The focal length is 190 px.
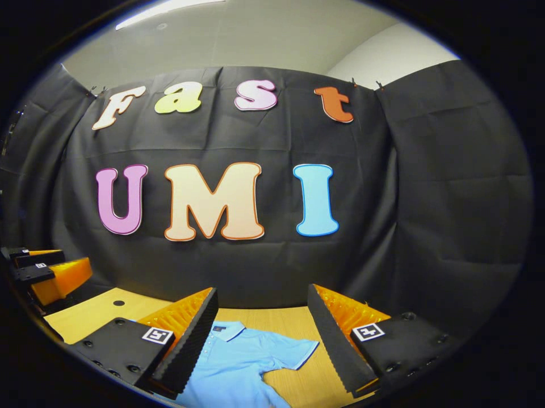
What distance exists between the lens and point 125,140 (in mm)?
515

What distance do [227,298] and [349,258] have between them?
0.515 metres

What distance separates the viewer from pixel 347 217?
68.3cm

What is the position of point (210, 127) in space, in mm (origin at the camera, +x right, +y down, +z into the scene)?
(-246, -357, 647)

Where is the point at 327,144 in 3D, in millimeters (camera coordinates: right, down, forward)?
(243, -297, 730)

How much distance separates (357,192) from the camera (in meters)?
0.708

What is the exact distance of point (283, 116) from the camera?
717 mm

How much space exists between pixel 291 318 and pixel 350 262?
353mm

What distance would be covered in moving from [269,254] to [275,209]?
180 mm

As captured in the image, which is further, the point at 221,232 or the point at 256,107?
the point at 256,107

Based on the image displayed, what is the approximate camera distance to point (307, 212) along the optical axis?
658 millimetres

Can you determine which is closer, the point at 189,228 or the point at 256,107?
the point at 189,228

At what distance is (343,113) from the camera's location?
2.609ft

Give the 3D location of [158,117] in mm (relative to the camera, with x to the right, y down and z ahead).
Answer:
(-479, -425, 574)

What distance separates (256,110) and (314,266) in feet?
2.528

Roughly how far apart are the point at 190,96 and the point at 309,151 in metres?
0.612

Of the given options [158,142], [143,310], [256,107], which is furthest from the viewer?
[256,107]

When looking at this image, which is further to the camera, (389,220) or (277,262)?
(389,220)

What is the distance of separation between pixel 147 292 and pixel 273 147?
0.850 m

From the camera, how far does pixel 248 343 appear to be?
36.1 centimetres

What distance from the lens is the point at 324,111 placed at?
76.8 centimetres

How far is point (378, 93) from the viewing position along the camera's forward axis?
2.891 ft

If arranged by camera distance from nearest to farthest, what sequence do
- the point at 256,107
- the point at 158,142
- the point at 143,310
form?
the point at 143,310, the point at 158,142, the point at 256,107
